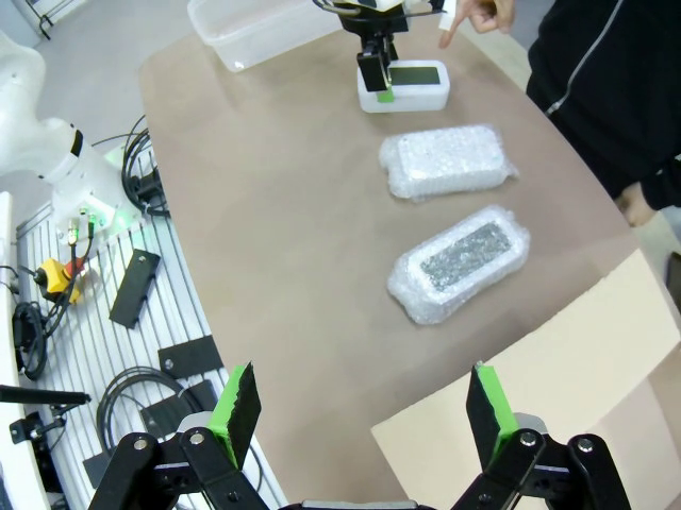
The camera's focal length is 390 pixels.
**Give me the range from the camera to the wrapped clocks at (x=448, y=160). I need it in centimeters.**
46.4 centimetres

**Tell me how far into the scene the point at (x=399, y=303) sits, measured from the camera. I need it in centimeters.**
46.6 centimetres

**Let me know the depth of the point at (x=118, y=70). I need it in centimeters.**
202.3 centimetres

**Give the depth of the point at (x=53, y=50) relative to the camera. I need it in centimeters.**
234.3 centimetres

